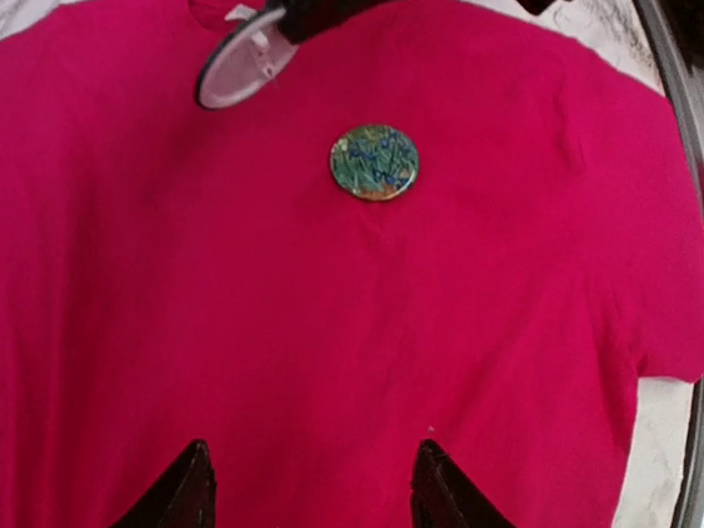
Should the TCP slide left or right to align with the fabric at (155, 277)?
left

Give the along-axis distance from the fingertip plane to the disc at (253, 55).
~64 mm

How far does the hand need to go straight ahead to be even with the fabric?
~111 mm

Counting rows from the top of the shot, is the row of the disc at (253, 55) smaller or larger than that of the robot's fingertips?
smaller

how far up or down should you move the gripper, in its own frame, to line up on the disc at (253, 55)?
88 mm up

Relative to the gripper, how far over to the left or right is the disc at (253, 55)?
17 mm left

